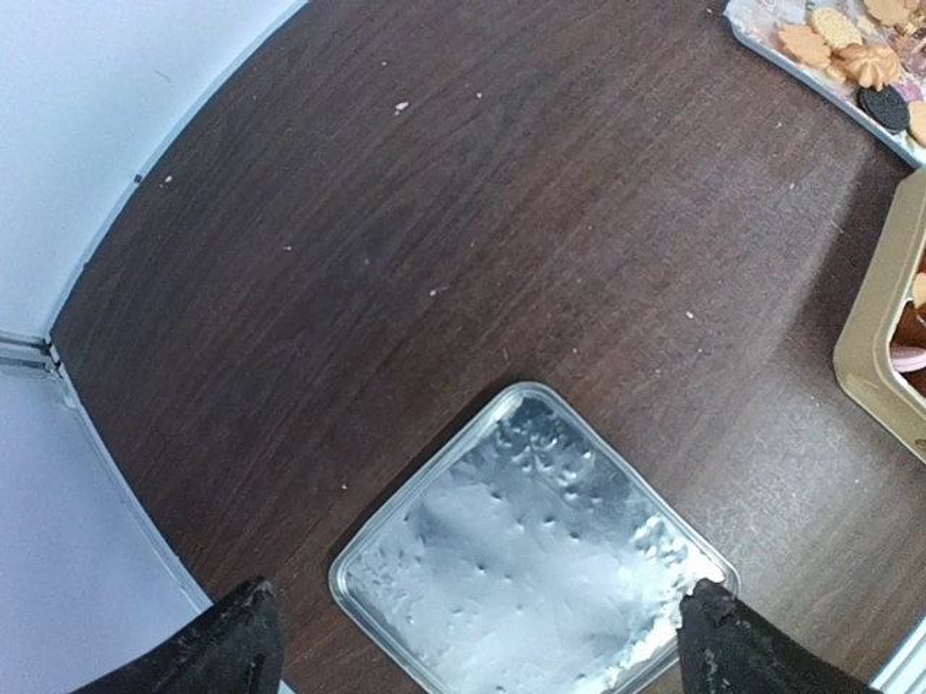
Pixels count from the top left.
What are the components, in inches, of the vector that starts at the fingertips and ends at the round tan cookie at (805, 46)? Use camera axes x right, y down, z forward.
Answer:
(9.5, -11.2, 6.1)
